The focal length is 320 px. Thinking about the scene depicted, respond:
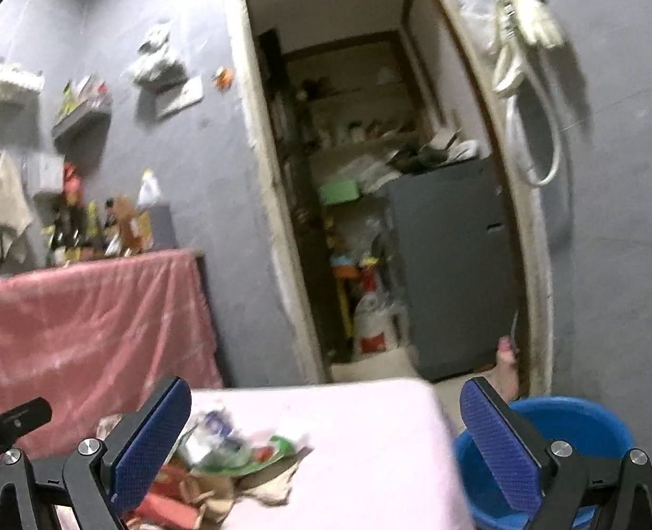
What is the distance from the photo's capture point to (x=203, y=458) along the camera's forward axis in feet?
0.783

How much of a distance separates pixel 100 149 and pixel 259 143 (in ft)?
2.083

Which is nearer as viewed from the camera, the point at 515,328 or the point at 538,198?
the point at 538,198

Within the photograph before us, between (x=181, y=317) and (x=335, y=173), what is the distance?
1.575 meters

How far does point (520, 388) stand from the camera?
0.930 metres

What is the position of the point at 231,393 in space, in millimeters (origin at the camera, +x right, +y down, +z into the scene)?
(-148, 201, 463)

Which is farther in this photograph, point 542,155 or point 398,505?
point 542,155

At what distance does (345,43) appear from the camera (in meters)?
1.944

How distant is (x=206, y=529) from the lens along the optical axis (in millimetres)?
171

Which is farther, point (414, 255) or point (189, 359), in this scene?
point (414, 255)

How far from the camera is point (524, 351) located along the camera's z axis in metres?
0.892

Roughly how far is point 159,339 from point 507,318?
1239 millimetres

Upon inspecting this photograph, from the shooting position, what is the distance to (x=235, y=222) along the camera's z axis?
2.882 feet

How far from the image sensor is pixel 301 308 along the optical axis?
89.4 cm

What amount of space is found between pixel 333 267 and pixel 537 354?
1141 millimetres

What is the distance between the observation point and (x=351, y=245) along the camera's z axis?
2043 mm

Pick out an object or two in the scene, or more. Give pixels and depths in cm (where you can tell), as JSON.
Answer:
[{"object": "doorway", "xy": [376, 196]}, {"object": "grey cabinet", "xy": [451, 259], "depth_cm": 117.8}, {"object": "blue bucket", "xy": [587, 433]}]

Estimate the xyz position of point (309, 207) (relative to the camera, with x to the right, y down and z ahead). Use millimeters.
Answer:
(-86, -301, 1680)
